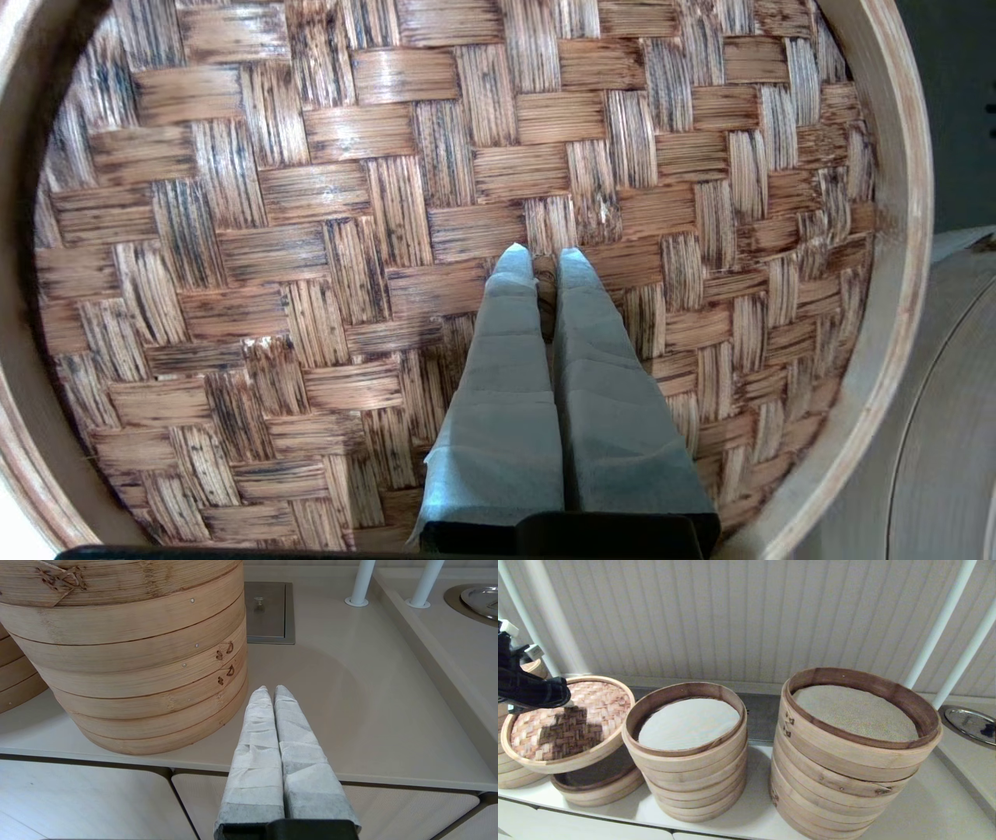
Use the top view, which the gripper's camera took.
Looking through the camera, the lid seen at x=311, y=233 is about 13cm away.
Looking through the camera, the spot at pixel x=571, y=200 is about 14cm away.
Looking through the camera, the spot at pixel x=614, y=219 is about 15cm away.
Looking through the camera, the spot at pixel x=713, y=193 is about 15cm away.
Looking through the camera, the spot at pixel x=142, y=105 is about 12cm away.
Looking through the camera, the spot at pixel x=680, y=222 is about 15cm away.
